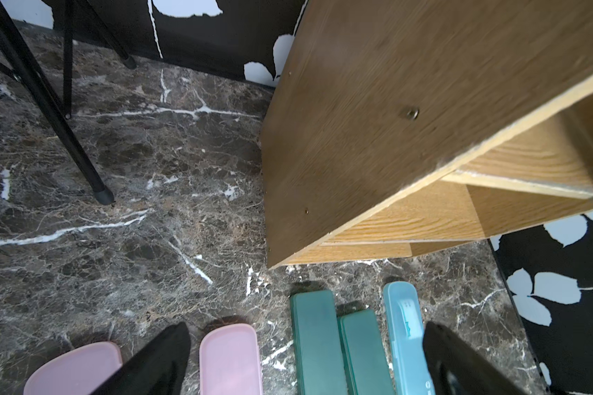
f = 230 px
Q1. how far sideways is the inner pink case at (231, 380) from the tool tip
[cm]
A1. Close to 9.9 cm to the left.

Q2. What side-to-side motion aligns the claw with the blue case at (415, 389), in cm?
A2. Roughly 17.5 cm to the right for the blue case at (415, 389).

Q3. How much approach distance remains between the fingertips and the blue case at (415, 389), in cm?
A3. 15.4 cm ahead.

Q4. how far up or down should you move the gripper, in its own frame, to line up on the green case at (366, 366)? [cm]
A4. The TCP, moving up or down in gripper coordinates to center on the green case at (366, 366), needs to go 29.0 cm down.

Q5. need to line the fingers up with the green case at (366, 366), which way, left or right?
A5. Right, judging by the image.

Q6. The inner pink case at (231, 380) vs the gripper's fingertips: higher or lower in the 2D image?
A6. In the 2D image, the inner pink case at (231, 380) appears lower than the gripper's fingertips.

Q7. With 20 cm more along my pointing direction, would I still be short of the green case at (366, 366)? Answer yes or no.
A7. No

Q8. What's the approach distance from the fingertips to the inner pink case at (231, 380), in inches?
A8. Something like 4.2 in.

